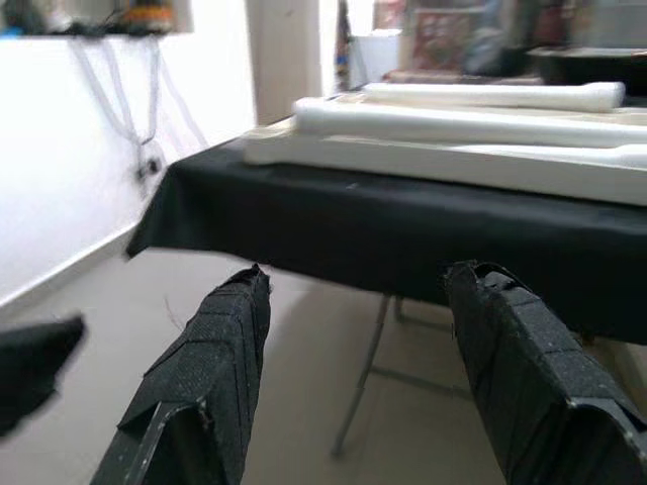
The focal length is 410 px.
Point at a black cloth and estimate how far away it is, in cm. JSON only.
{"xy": [367, 231], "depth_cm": 41.3}
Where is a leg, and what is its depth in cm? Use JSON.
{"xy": [342, 433], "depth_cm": 96.0}
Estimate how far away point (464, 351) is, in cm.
9.5
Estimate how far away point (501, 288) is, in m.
0.082
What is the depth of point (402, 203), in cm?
39.7
